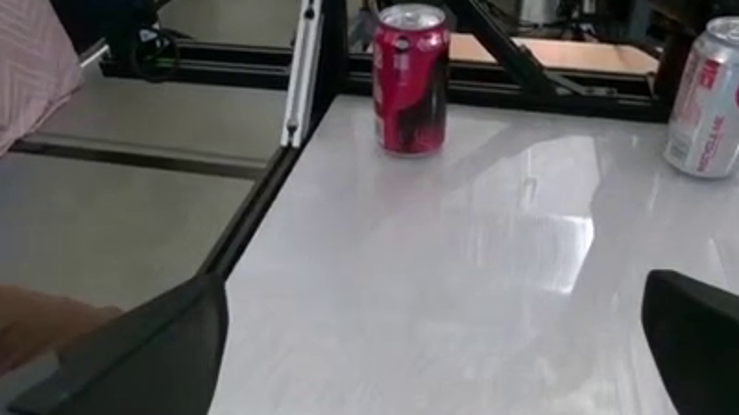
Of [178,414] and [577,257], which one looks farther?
[577,257]

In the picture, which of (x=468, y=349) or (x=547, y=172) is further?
(x=547, y=172)

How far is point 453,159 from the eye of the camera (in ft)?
1.794

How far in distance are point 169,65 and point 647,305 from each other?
0.669m

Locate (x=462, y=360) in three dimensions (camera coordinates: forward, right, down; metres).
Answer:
(0.373, 0.058, 0.096)

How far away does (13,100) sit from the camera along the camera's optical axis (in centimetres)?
214.1

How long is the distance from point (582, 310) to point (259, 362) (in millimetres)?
215

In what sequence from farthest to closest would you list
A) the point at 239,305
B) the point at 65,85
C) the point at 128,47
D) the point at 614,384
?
the point at 65,85
the point at 128,47
the point at 239,305
the point at 614,384

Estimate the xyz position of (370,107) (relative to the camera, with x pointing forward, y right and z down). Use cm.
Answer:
(62.7, 0.1, -10.4)

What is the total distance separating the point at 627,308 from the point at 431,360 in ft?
0.459

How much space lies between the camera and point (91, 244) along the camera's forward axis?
5.638ft

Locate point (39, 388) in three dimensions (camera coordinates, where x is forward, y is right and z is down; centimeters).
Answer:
(6.5, -3.6, 2.0)

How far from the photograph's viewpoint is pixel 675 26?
550 mm

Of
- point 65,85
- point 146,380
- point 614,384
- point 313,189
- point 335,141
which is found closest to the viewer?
point 146,380

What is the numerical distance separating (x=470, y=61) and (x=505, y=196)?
0.222m

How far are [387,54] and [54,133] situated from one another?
82.51 inches

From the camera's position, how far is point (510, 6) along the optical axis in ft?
8.948

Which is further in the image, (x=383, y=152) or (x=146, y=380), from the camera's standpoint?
(x=383, y=152)

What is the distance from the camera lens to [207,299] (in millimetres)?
96

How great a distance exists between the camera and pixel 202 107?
2318 millimetres

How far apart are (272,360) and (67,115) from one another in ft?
7.474

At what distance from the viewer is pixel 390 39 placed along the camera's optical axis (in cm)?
48.6

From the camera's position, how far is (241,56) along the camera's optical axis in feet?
2.284
